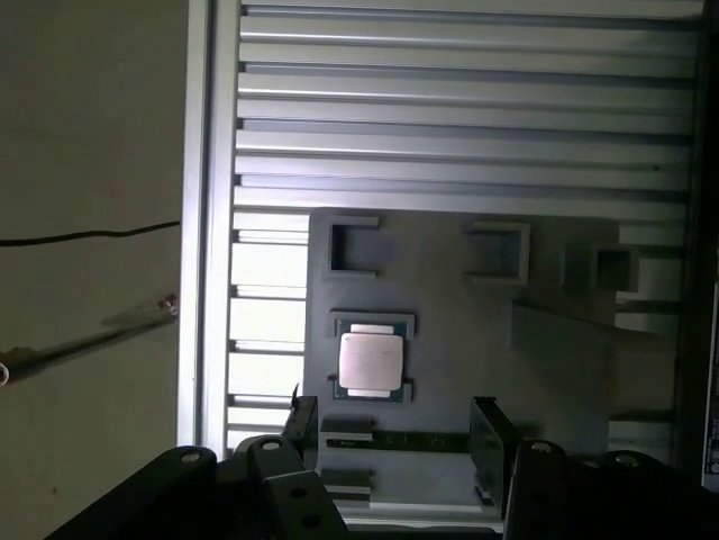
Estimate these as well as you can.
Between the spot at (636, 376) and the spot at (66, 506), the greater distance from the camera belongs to the spot at (66, 506).
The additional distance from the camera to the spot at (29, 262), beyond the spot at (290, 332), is 0.809 m.
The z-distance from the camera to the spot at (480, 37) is 0.308 m.
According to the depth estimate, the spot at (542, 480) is 0.091 m from the camera.
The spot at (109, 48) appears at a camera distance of 1.100 m.
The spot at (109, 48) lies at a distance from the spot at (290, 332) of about 1.147 m.
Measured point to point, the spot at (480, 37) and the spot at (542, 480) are 0.305 m apart.
